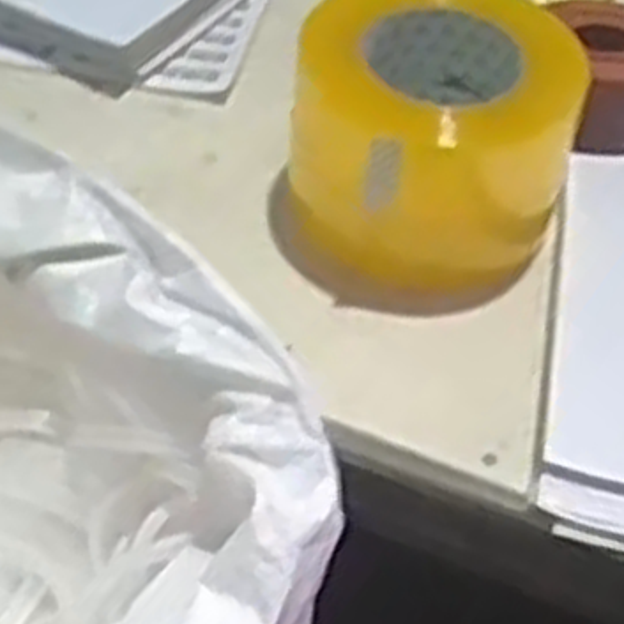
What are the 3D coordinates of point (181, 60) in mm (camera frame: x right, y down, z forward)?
(-75, -145, 782)

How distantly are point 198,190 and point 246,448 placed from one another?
0.267 metres

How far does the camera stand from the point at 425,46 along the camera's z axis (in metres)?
0.691

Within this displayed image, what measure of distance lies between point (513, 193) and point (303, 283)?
113mm

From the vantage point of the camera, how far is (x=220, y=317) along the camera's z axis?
1.678 ft

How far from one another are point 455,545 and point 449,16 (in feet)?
0.859

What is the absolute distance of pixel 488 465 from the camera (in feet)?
1.961

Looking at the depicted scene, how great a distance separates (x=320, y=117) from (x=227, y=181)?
84mm

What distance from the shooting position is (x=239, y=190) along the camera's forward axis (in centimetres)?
70.2

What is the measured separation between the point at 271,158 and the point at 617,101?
0.185 meters

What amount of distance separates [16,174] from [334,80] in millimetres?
168

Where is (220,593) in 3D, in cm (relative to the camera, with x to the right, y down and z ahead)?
(-2.9, 8.9, 43.0)

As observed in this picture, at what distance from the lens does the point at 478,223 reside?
664mm

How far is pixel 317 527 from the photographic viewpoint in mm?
441

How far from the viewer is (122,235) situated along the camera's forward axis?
0.525 m

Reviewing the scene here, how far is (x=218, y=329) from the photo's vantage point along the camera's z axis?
1.662 ft

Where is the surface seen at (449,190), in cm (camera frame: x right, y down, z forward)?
(6.7, -5.9, 65.5)

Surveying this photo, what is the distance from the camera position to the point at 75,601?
19.86 inches
